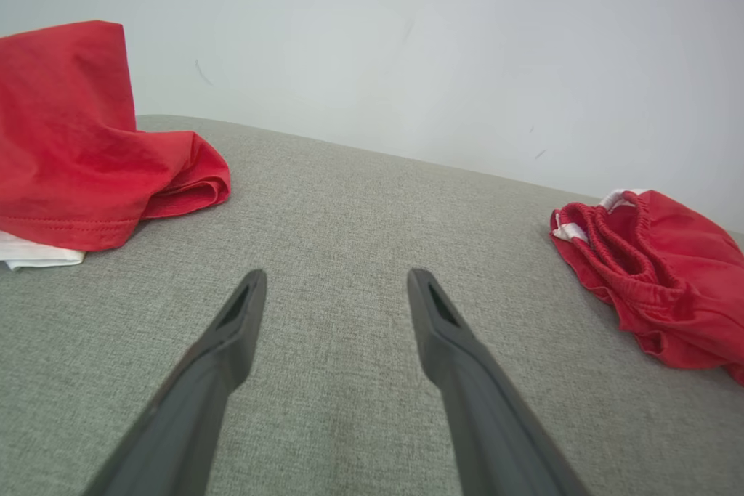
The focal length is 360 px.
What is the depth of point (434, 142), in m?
0.55
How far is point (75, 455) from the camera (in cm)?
12.7
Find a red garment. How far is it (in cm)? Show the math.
Location: (57, 177)
Edge pixels: (71, 248), (82, 22)
Size in pixels = √((82 − 71)² + (248 − 22)²) = 226 px
Physical size ≈ 12.7 cm
Distance = focal length × physical size / size in pixels = 360 × 12.7 / 226 = 20.2 cm
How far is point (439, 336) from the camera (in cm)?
7.8
